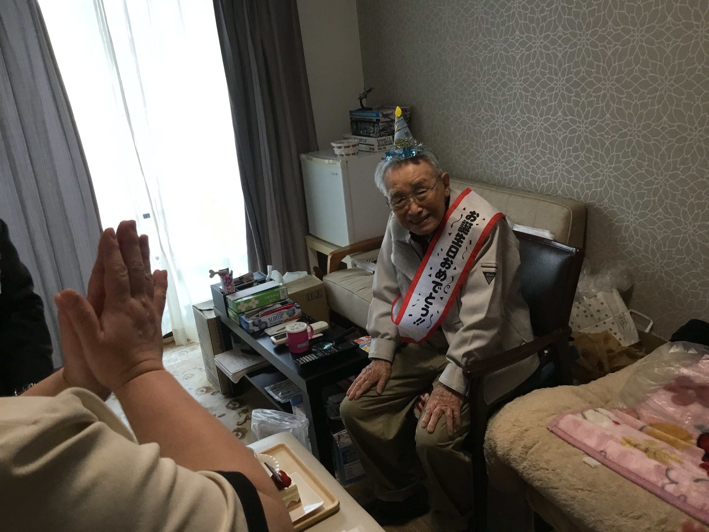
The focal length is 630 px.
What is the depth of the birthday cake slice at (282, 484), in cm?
136.8
